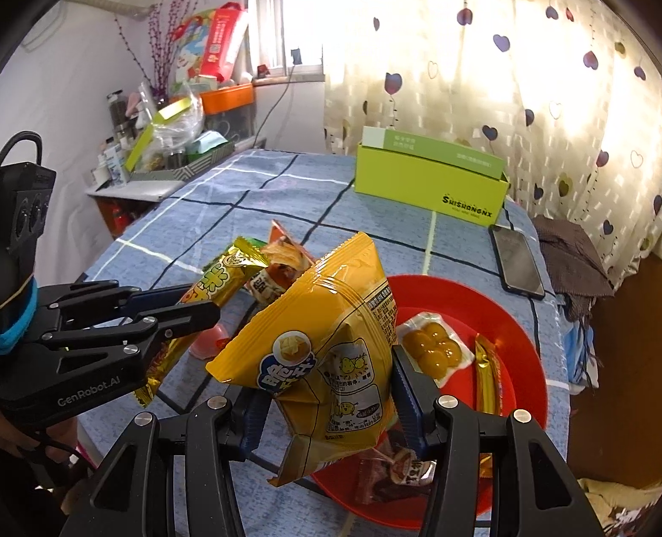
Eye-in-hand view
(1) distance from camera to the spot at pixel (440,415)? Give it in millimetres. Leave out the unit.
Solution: 68
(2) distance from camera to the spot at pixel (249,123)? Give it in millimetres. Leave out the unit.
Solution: 814
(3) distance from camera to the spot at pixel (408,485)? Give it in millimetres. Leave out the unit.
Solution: 128
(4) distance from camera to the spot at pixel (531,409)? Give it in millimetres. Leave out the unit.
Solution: 151
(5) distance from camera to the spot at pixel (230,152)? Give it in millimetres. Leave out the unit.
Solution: 711
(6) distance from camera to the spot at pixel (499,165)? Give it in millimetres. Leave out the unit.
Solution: 329
